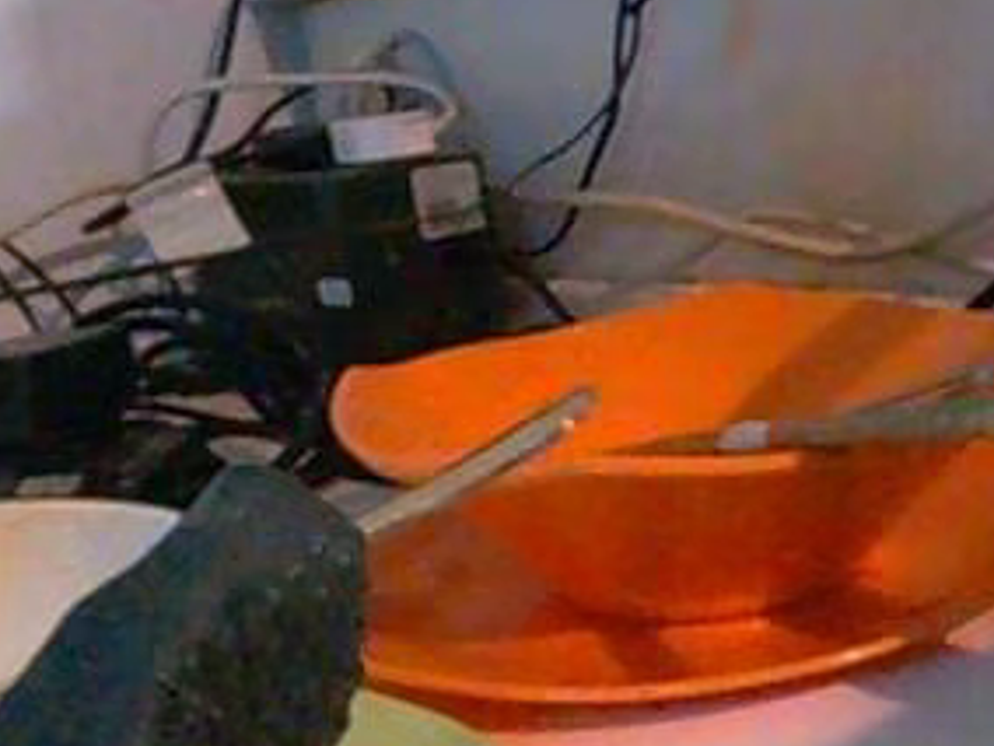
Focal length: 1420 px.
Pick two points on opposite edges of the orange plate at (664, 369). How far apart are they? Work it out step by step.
Physical size ≈ 18.0 cm
Edge pixels: (337, 430), (977, 312)
Apparent size = √((977 - 337)² + (430 - 312)²) = 651 px
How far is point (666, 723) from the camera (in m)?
0.311
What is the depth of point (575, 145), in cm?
65.5
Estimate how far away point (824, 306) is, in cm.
43.6
